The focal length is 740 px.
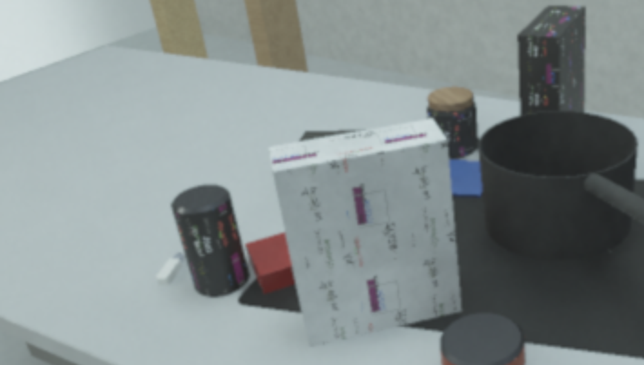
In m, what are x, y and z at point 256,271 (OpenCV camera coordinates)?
(-0.074, 0.107, 0.925)

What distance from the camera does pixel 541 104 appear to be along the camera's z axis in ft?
3.437

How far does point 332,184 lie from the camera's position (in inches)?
28.65

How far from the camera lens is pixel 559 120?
0.983 m

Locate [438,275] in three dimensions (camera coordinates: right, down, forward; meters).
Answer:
(0.125, 0.099, 0.789)

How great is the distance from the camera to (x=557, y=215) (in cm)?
83.7

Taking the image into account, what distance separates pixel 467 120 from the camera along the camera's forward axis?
1.125 m

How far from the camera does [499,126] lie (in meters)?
0.973

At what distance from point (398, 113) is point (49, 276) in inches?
24.72

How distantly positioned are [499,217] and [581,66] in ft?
1.225

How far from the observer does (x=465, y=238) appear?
3.102ft

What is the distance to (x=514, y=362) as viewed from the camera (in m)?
0.687

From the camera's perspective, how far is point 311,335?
0.801 meters

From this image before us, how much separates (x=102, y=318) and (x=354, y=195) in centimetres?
36.9

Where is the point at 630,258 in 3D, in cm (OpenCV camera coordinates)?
(36.9, 9.2, 84.4)
